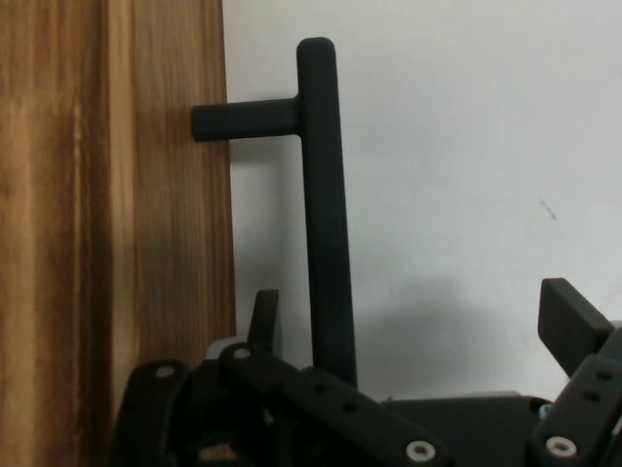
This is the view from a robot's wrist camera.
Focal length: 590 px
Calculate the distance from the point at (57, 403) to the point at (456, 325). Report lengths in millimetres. 163
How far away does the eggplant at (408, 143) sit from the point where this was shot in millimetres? Eggplant not visible.
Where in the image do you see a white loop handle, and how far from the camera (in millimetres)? White loop handle not visible.
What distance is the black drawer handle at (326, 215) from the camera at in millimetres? 205
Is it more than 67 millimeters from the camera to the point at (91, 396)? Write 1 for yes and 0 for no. 1
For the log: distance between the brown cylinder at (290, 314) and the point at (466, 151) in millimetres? Not in frame.
